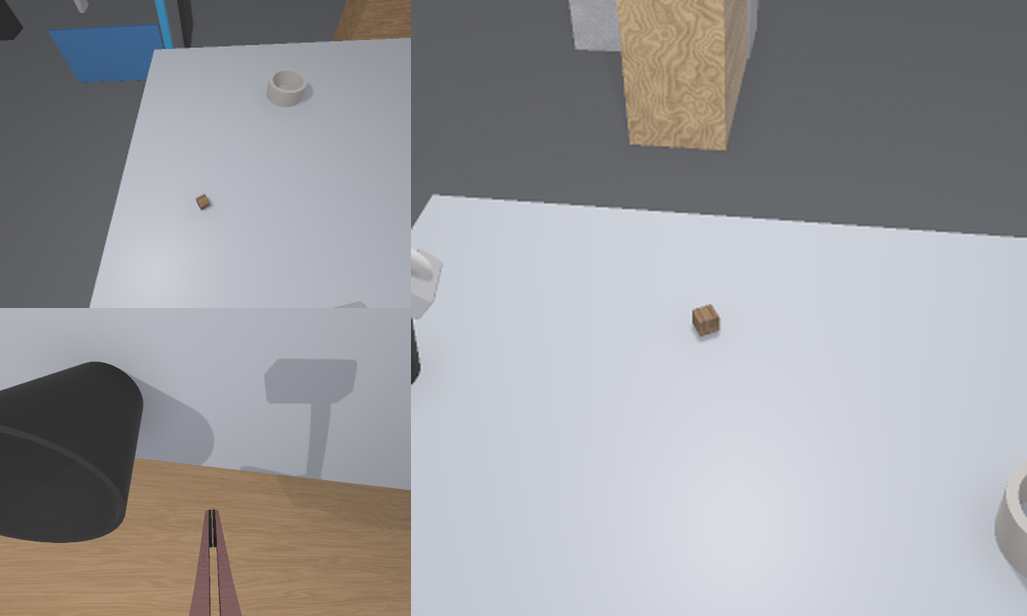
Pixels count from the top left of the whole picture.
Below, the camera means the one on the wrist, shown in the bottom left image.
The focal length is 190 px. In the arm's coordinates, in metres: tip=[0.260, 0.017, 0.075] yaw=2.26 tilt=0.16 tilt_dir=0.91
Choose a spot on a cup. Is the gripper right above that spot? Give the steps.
Cup: at (40, 475)
Where the gripper would land: (206, 441)
Error right in the picture: about -0.109 m
Error up in the picture: about 0.031 m, after correcting for the viewing angle (in raw pixels, the point is below the landing spot)
Picture right, in the arm's axes = (cos(yaw), sin(yaw)) = (cos(2.26), sin(2.26)) = (-0.636, 0.772)
Picture up, in the arm's axes = (-sin(yaw), cos(yaw)) = (-0.772, -0.636)
Move = error right * picture right + error up * picture up = -0.109 * (-0.636, 0.772) + 0.031 * (-0.772, -0.636) = (0.045, -0.104) m
New position = tip + move = (0.260, 0.017) + (0.045, -0.104) = (0.305, -0.087) m
Distance to move = sqrt(0.045^2 + (-0.104)^2) = 0.113 m
Lined up (within 0.02 m)? 0.113 >= 0.02, so no
